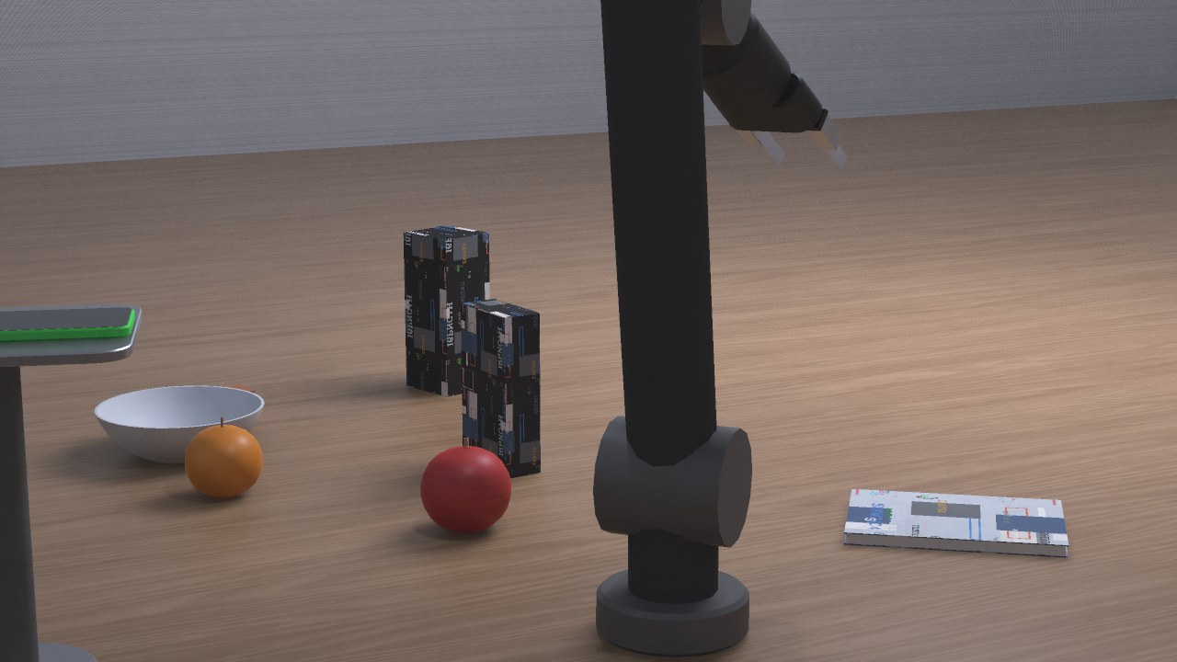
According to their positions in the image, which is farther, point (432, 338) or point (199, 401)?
point (432, 338)

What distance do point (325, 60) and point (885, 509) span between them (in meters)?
2.866

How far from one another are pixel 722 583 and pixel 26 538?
1.743 ft

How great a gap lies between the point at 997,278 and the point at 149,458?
4.783ft

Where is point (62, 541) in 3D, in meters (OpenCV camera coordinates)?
(-0.473, 0.189, 1.748)

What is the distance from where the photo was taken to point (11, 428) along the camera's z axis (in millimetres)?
1384

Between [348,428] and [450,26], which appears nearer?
[348,428]

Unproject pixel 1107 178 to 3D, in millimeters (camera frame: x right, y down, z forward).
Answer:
(1061, -311, 3982)

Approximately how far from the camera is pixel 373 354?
2.459 meters

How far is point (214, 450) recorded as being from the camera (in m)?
1.840

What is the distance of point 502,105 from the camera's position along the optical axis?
15.198 ft

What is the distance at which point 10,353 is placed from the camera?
1.311 meters

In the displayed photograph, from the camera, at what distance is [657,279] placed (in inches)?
55.58

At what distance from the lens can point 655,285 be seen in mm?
1414

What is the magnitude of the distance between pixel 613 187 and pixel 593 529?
46.9 centimetres

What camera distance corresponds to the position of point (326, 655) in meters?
1.486

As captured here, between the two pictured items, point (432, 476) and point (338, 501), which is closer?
point (432, 476)

